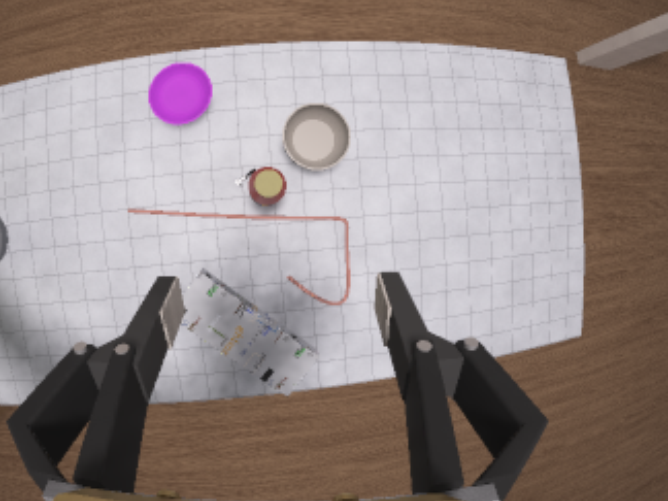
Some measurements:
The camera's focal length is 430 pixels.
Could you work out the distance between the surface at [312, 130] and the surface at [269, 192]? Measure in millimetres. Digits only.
184
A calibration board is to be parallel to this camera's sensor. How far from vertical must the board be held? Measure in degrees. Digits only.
78
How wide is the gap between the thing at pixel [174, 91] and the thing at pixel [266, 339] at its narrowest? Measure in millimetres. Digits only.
204
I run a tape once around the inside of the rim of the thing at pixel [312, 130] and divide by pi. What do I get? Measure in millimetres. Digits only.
88
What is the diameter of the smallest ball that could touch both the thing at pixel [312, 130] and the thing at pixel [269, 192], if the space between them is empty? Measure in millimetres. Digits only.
30
